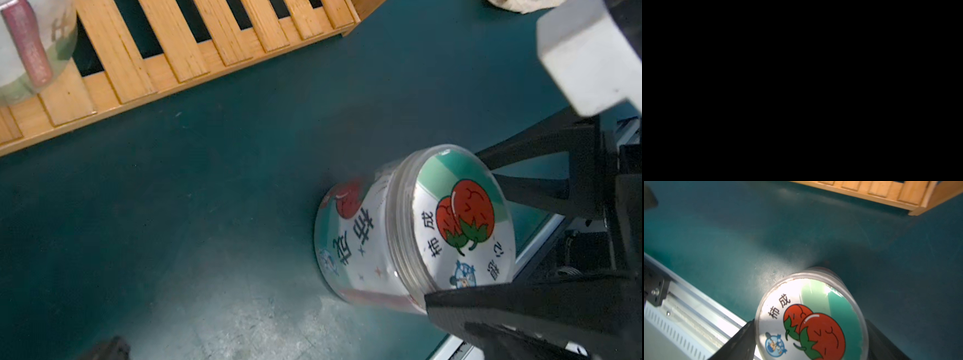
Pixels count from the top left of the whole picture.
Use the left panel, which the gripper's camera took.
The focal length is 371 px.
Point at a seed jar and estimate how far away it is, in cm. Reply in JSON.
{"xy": [407, 228], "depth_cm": 16.9}
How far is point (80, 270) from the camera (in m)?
0.177
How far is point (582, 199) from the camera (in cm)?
20.3
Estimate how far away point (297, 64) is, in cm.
26.5
